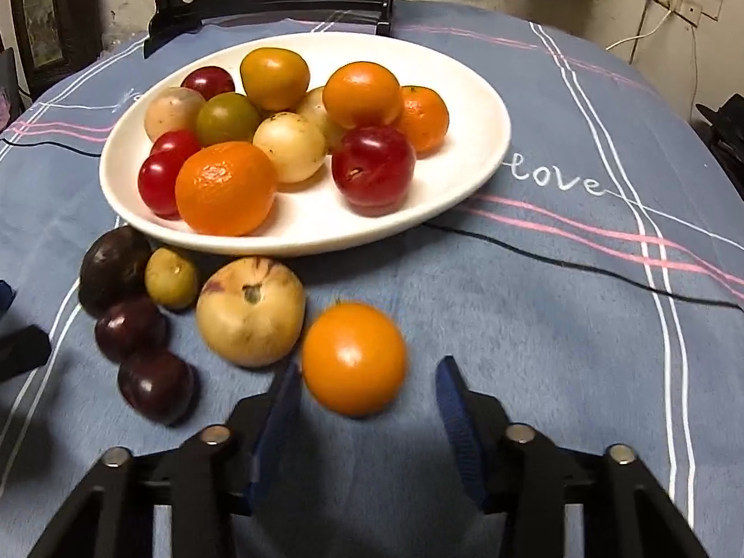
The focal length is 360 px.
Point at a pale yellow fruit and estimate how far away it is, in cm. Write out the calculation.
Location: (252, 303)
Edges: (233, 363), (268, 258)
Apparent span = sqrt((268 - 233)^2 + (363 - 258)^2) = 111 px
Real span ≈ 3.9 cm
Depth = focal length * real span / apparent span = 360 * 3.9 / 111 = 12.6 cm
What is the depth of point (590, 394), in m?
0.122
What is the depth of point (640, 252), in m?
0.163
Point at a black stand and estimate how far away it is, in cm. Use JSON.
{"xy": [175, 15], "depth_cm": 38.2}
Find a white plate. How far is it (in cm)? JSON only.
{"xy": [314, 220], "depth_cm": 16.7}
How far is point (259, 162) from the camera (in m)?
0.142
